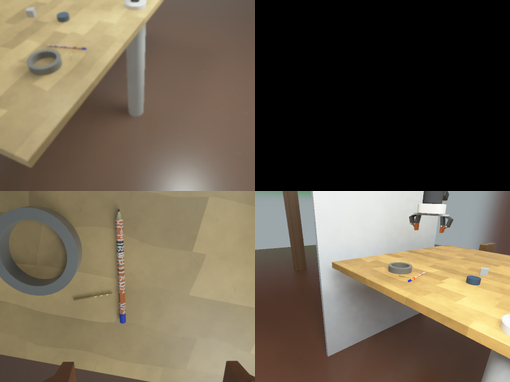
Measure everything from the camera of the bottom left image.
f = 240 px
Q: depth from camera for the pencil near x=120, y=267
(in mm)
A: 286 mm
Q: So how far away from us is pixel x=18, y=204 in this picture? (in mm)
A: 268 mm
Q: ok so pixel x=211, y=381 and pixel x=42, y=283, which one is further away from the camera in this shot
A: pixel x=211, y=381
Q: How far is the pencil near x=120, y=267 from pixel x=18, y=204? (in mm)
A: 136 mm
Q: What is the depth value of pixel x=207, y=235? (in mm)
A: 277 mm
Q: depth from camera for pixel x=154, y=323
(in mm)
A: 323 mm
Q: How far away from the viewer does pixel x=251, y=298 sit? (in mm)
A: 307 mm
Q: How far from the camera would you say pixel x=108, y=217 is? (in mm)
A: 271 mm
